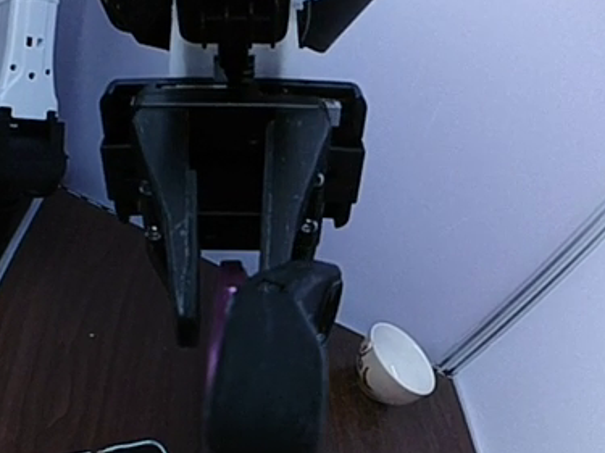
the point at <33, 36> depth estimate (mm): 397
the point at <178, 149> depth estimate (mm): 173
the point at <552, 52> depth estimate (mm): 652
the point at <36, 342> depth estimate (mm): 439
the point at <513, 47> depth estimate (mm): 646
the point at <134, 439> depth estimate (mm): 432
